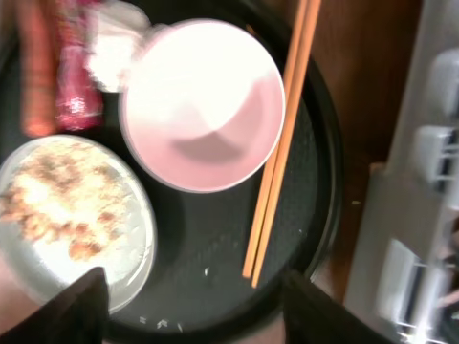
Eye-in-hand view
Query: The bowl located at (202, 106) is how far from the camera?
Options: 148 millimeters | 81 millimeters | 44 millimeters | 270 millimeters
Result: 270 millimeters
Query: how wide would u say the bowl located at (202, 106) is
Options: 39 millimeters | 68 millimeters | 206 millimeters | 119 millimeters
Result: 119 millimeters
